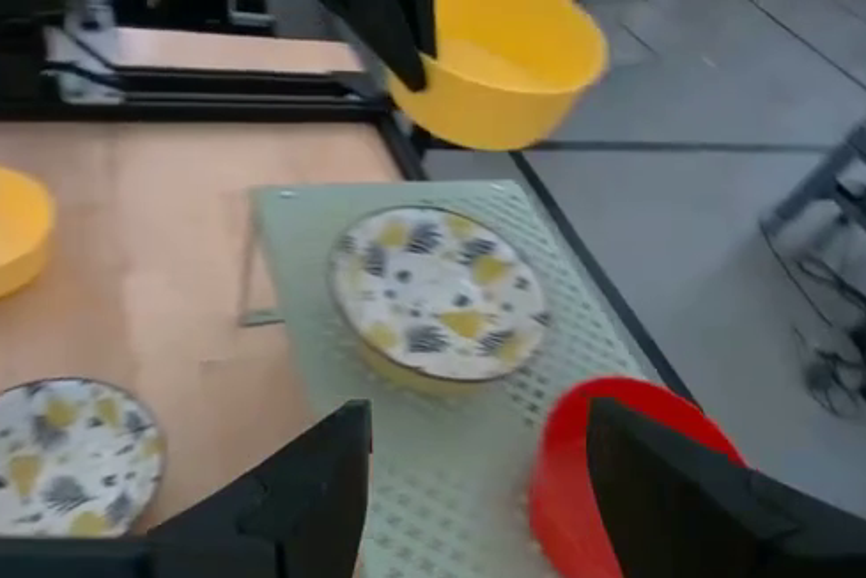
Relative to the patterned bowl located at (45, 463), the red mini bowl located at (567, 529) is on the right in the image.
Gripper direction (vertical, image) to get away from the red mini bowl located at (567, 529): up.
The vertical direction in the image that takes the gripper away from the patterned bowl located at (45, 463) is up.
